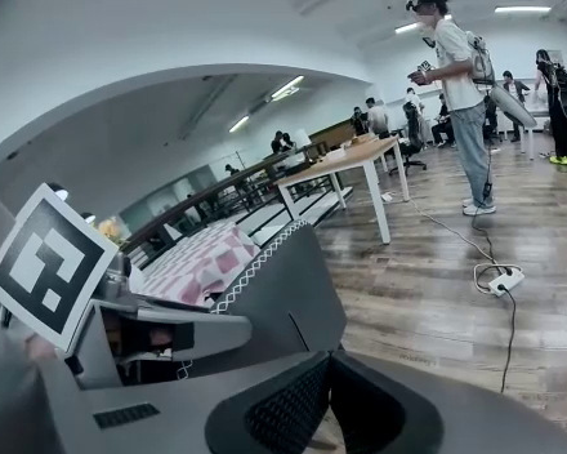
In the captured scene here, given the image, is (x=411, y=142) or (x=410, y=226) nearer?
(x=410, y=226)

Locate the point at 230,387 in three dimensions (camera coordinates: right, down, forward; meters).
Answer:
(-0.025, 0.061, 0.063)

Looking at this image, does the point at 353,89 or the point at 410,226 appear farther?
the point at 353,89

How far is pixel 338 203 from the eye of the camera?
282.3 centimetres

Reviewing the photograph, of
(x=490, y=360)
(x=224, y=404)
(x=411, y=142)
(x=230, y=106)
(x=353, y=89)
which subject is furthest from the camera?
(x=230, y=106)

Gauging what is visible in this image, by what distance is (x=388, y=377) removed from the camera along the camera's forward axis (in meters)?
0.058

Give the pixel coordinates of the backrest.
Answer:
(288,285)

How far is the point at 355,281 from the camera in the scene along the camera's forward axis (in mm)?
1248

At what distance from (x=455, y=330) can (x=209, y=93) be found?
5.900 metres

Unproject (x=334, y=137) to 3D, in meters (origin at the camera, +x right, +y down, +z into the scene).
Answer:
(1.384, -2.664, 5.419)

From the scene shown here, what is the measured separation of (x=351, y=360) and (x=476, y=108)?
1839 millimetres

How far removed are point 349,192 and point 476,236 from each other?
2.224 m

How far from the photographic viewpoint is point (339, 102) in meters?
5.011

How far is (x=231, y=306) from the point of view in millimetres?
174

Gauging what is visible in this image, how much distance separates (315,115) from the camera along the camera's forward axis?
534.4cm

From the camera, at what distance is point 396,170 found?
321.7 cm

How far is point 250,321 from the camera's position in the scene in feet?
0.578

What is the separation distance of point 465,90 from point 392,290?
1.567 m
